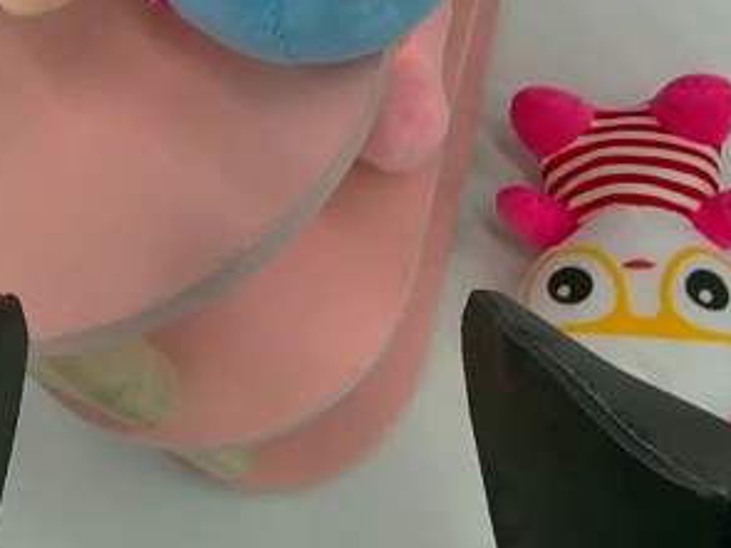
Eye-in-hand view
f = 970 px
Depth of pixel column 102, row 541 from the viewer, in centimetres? 54.2
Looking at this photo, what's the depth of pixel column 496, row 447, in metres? 0.135
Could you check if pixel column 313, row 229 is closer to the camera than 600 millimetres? yes
